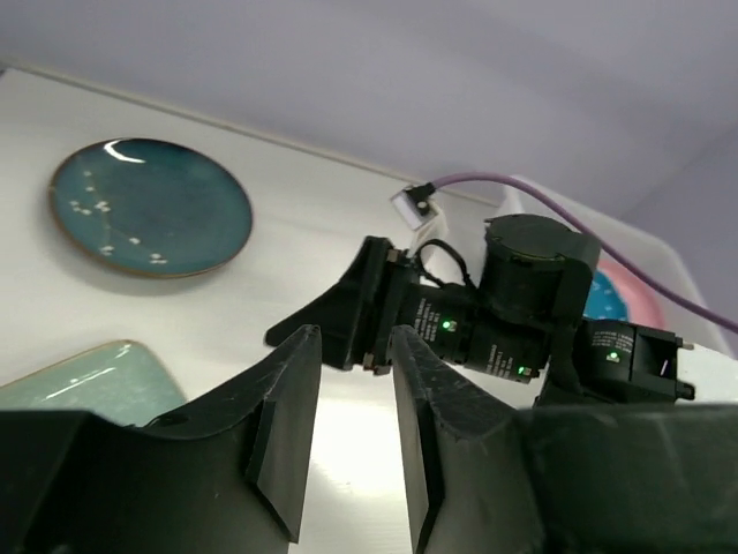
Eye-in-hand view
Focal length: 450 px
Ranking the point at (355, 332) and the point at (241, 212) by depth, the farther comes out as the point at (241, 212).
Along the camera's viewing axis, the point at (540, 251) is 263 millimeters out.
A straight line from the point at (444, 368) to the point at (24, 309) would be 459 millimeters long.
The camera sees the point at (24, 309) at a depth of 412 millimeters.
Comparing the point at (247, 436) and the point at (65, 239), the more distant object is the point at (65, 239).
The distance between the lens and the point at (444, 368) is 102 millimeters.
